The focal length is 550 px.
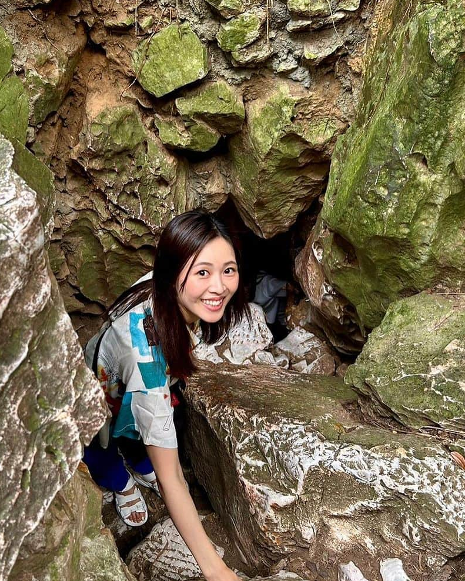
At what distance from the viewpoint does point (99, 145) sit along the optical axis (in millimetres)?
3586

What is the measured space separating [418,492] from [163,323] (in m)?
1.26

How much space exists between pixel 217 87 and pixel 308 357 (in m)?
2.00

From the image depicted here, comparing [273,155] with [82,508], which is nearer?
[82,508]

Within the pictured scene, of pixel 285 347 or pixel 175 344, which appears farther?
pixel 285 347

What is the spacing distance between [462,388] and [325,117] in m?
1.96

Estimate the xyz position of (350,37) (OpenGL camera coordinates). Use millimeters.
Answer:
(720, 1545, -3301)

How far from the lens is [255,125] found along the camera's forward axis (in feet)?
11.6

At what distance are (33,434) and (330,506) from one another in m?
1.61

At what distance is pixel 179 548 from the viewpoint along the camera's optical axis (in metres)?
2.74

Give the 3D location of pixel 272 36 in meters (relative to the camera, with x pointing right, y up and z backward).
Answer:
(0.24, 1.55, -3.29)

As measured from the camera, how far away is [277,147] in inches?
139

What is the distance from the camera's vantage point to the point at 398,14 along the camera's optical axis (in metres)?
2.84

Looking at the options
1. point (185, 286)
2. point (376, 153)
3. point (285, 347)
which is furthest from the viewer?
point (285, 347)

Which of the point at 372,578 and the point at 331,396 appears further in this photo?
the point at 331,396

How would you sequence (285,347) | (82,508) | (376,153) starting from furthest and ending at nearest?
(285,347)
(376,153)
(82,508)

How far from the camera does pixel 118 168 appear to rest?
3.73 metres

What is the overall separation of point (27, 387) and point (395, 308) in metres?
2.05

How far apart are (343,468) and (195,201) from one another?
7.58 feet

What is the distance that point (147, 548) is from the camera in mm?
2809

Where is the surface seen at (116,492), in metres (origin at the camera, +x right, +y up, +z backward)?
(-0.64, -1.11, -3.06)

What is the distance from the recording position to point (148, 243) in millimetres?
4034

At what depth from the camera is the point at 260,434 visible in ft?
8.65
